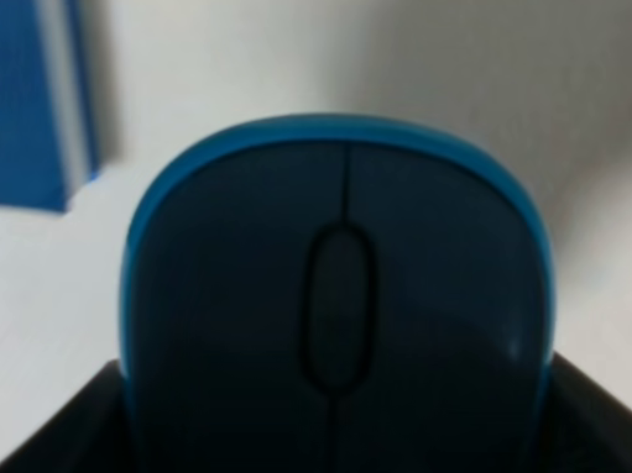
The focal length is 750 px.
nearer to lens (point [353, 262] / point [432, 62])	point [353, 262]
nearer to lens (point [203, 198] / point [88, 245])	point [203, 198]
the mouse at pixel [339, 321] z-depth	97 mm
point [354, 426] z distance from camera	99 mm
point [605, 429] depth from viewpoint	89 mm
